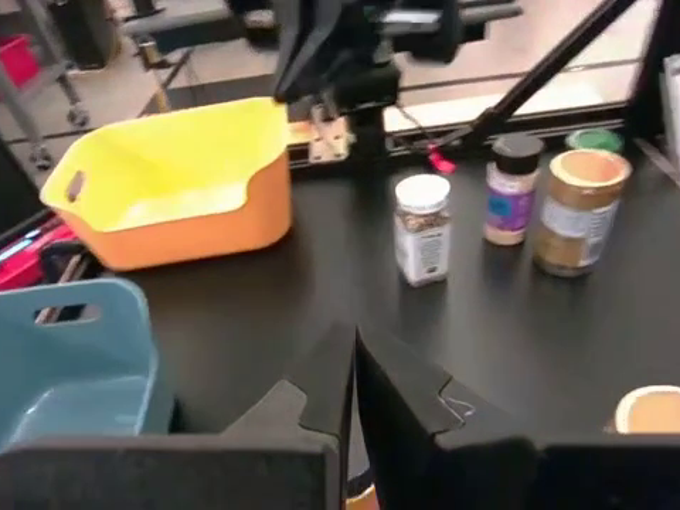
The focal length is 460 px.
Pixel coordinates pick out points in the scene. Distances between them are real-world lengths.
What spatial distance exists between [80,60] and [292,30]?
394.6 centimetres

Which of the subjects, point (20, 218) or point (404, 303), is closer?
point (404, 303)

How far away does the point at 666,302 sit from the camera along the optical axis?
43.6 centimetres

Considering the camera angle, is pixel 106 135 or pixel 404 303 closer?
pixel 404 303

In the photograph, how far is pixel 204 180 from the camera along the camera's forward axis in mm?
654

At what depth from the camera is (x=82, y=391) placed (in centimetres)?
42.3

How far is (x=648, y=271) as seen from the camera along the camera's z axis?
1.528 feet

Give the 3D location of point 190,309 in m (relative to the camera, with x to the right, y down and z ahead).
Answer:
(-0.166, 0.060, 0.496)

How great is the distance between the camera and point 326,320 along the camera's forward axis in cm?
46.4

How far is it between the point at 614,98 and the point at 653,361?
465 millimetres

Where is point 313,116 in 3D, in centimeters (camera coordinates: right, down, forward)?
(-4.5, -23.0, 76.2)

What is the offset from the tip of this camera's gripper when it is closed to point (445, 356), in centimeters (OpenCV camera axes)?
(9.1, 7.1, 31.0)

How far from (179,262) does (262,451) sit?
557mm

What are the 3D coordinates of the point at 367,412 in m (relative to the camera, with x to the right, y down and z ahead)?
(0.005, 0.030, 0.088)

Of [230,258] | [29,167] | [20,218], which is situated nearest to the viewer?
[230,258]

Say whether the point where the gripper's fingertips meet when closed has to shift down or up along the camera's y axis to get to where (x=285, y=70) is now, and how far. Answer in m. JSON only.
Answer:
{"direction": "up", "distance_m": 0.148}

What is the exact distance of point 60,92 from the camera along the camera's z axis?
10.918ft

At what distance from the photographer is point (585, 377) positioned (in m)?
0.389

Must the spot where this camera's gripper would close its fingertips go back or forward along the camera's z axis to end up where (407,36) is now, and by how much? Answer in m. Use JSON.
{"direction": "forward", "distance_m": 0.221}

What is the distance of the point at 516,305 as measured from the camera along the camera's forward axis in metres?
0.453

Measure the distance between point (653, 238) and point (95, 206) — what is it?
25.75 inches

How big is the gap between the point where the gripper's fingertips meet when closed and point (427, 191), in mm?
334

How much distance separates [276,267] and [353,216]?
12.3 centimetres

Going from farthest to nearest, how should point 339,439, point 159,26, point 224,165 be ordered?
point 159,26
point 224,165
point 339,439

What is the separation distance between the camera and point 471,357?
1.363 feet

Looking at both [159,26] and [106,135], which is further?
[159,26]

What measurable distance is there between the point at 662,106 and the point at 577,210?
306mm
